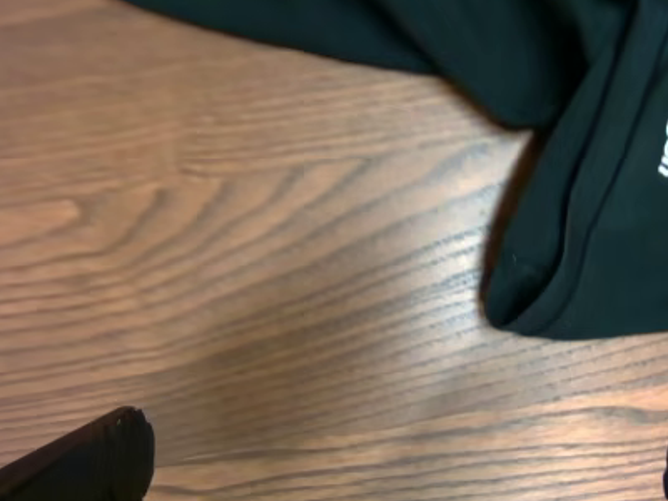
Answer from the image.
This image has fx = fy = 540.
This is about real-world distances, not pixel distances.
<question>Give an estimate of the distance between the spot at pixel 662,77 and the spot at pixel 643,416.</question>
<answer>Approximately 14.4 centimeters.</answer>
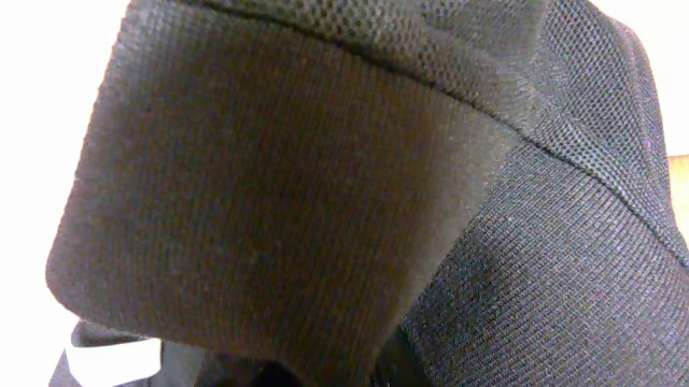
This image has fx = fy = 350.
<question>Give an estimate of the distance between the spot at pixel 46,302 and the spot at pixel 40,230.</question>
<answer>Approximately 4.2 centimeters.</answer>
